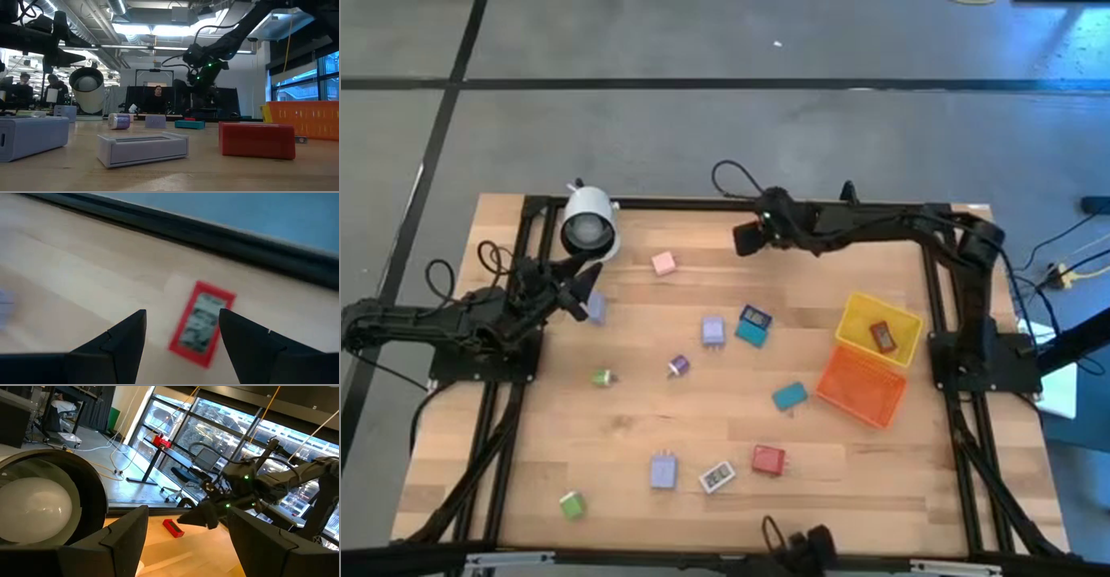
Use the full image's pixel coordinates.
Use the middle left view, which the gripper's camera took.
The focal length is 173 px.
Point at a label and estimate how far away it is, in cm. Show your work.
Location: (201, 323)
Edge pixels: (187, 358), (216, 287)
Span in pixels = sqrt((216 - 187)**2 + (358 - 287)**2) = 77 px
True span ~ 6.7 cm
Distance = focal length * true span / span in pixels = 173 * 6.7 / 77 = 15.1 cm
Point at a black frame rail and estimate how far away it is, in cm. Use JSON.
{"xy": [222, 238], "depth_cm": 16.1}
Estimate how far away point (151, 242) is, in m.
0.184
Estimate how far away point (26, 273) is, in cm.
19.7
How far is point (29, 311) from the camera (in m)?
0.180
